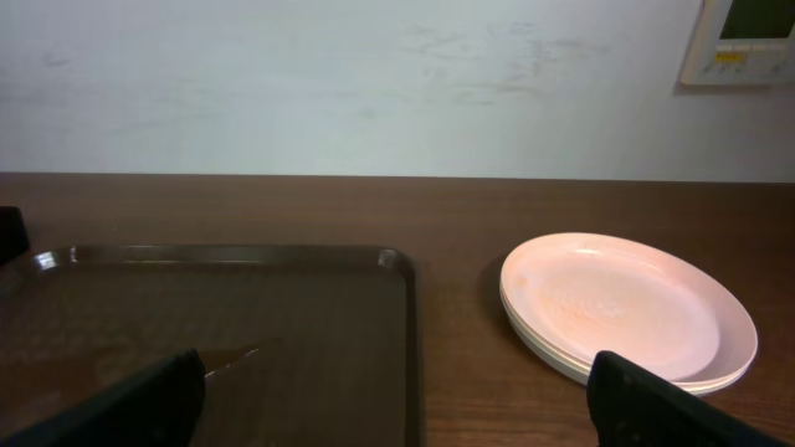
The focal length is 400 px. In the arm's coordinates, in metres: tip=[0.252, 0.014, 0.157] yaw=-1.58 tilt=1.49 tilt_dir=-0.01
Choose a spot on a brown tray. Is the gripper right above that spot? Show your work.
Brown tray: pixel (224, 309)
Spot straight below the gripper: below the picture
Offset right in the picture ≈ -0.158 m
Offset up in the picture ≈ 0.210 m
Picture right, in the arm's axes = (cos(yaw), sin(yaw)) = (cos(-1.58), sin(-1.58)) = (-0.009, -1.000)
Picture up, in the arm's axes = (-sin(yaw), cos(yaw)) = (1.000, -0.009)
Move = offset right × picture right + offset up × picture up = -0.158 × (-0.009, -1.000) + 0.210 × (1.000, -0.009) = (0.211, 0.156) m
Goal = tip + move = (0.252, 0.014) + (0.211, 0.156) = (0.463, 0.170) m
Length of the move = √(0.211² + 0.156²) = 0.262 m
Lined up (within 0.02 m)? 0.262 ≥ 0.02, so no
